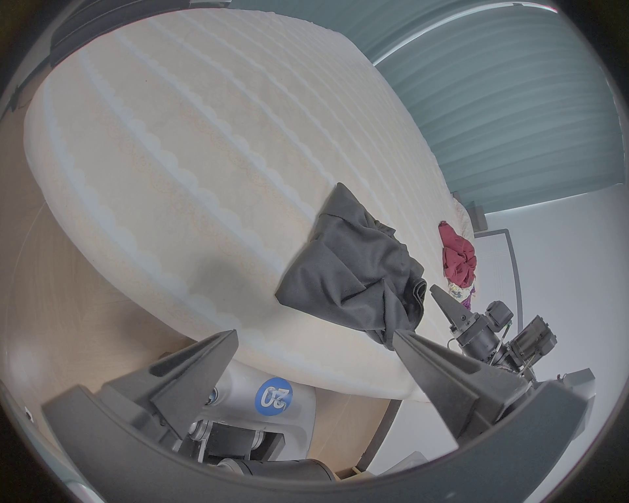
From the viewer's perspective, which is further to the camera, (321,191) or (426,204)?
(426,204)

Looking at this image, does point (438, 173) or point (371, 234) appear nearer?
point (371, 234)

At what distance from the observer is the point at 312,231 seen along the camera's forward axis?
209 millimetres

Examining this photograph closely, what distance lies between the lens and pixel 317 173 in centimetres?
23.0

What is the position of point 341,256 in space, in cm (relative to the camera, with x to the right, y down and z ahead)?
(3.5, 0.6, 21.6)

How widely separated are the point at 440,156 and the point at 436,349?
1825 millimetres

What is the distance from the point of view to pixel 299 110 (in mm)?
228

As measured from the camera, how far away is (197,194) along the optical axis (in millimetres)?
134

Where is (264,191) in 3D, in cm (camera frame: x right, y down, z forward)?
(-5.5, -6.6, 17.7)

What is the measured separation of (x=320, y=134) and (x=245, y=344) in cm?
31.2

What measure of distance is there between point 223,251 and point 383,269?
21.7 cm

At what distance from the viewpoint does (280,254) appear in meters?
0.18

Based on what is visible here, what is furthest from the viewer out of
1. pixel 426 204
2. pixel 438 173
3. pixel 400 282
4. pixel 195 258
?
pixel 438 173

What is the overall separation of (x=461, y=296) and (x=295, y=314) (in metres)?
0.82

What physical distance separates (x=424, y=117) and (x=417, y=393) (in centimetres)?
177.5

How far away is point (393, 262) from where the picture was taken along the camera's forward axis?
0.830ft

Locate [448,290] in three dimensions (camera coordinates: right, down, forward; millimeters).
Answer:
(603, 175, 626)

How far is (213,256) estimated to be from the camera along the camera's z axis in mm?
138

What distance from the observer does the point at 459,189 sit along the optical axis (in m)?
1.36

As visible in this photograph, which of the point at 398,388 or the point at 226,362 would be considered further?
the point at 398,388

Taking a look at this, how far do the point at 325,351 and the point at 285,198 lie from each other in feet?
0.64

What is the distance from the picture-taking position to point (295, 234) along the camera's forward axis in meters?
0.19

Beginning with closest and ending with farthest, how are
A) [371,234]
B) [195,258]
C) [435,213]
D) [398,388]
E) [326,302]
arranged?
[195,258]
[326,302]
[371,234]
[398,388]
[435,213]
